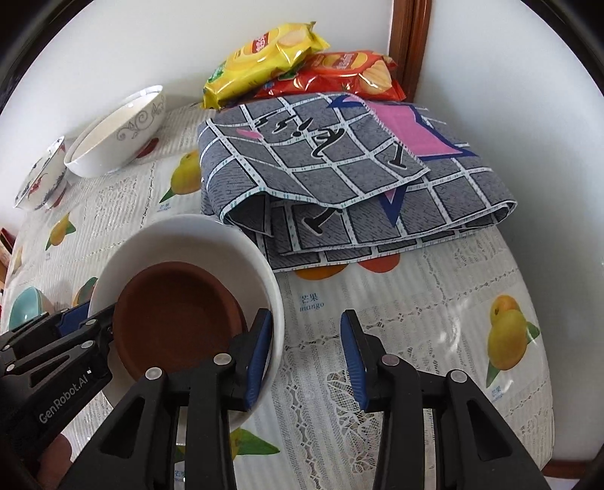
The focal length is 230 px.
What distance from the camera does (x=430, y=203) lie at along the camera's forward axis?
16.4 cm

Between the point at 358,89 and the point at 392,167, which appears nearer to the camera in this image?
the point at 392,167

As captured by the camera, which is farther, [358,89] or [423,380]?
[358,89]

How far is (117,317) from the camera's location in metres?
0.09

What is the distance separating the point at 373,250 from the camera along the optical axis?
0.16 m

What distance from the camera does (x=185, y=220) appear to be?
117 millimetres

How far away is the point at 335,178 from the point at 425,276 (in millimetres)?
102

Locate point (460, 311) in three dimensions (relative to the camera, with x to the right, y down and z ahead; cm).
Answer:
(11.8, 4.2, 14.8)

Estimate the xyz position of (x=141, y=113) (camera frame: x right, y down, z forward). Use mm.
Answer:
(-210, -183, 196)

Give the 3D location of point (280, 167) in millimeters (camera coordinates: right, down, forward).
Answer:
(-18, -63, 156)

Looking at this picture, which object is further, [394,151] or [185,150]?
[185,150]

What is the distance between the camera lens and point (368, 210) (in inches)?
6.59

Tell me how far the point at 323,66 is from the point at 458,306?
32.1cm

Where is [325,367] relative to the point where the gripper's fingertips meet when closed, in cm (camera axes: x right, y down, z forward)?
(1.1, 3.4, 0.7)

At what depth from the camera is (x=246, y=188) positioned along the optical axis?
10.7cm

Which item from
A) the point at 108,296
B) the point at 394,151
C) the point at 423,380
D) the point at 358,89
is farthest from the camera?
the point at 358,89

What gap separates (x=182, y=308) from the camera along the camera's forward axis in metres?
0.11

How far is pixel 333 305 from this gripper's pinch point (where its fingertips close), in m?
0.03

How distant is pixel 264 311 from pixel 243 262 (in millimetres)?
31

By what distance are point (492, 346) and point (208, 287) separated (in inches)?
8.21

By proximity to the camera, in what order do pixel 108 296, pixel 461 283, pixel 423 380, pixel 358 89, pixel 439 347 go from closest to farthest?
1. pixel 423 380
2. pixel 108 296
3. pixel 439 347
4. pixel 461 283
5. pixel 358 89

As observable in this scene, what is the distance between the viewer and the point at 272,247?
6.03 inches

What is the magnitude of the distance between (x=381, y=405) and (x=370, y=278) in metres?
0.11

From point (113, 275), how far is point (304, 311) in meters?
0.13

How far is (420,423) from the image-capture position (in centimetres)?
4.5

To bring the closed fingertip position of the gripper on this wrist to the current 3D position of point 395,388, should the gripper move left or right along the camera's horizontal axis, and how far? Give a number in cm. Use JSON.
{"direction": "right", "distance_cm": 2.6}

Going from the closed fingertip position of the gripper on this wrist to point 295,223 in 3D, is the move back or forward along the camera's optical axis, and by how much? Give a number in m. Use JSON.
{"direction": "forward", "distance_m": 0.029}
